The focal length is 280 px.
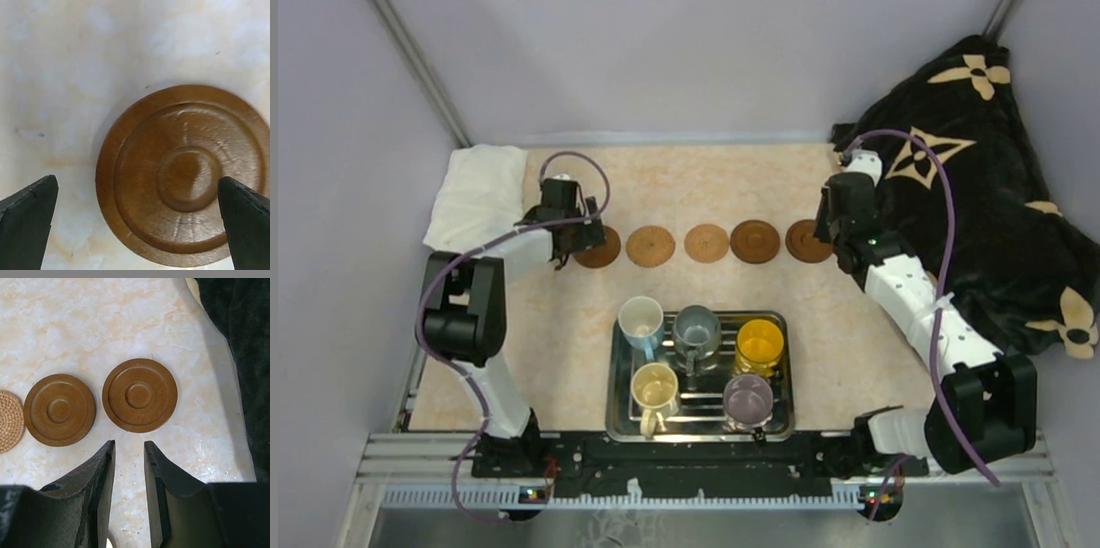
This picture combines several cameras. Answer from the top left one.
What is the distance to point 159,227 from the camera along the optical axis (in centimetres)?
16.5

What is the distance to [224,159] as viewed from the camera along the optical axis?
164 mm

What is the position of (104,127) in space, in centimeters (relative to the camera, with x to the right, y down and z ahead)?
(-1.8, -0.4, 16.5)

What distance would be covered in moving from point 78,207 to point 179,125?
0.256 feet

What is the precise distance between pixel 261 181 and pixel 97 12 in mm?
136

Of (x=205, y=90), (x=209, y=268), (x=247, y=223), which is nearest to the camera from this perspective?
(x=247, y=223)

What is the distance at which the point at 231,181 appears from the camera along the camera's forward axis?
0.13 metres

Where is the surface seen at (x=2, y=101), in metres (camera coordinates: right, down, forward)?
(-0.076, -0.019, 0.160)

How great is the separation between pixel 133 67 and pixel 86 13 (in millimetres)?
39

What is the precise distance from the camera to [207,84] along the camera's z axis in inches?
6.52

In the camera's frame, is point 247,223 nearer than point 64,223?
Yes

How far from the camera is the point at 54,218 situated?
0.17 meters

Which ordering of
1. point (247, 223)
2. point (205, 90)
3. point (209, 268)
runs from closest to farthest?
point (247, 223) → point (205, 90) → point (209, 268)

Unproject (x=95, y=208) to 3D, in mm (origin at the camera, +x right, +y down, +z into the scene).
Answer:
(-24, 46, 170)

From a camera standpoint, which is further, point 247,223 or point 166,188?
point 166,188

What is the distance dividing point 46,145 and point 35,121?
0.01 metres

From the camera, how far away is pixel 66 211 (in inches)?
6.65

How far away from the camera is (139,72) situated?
0.16 metres

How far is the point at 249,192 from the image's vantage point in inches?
4.58

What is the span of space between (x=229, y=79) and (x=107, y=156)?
0.278 ft

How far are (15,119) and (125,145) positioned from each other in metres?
0.07

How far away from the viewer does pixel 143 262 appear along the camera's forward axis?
176 mm
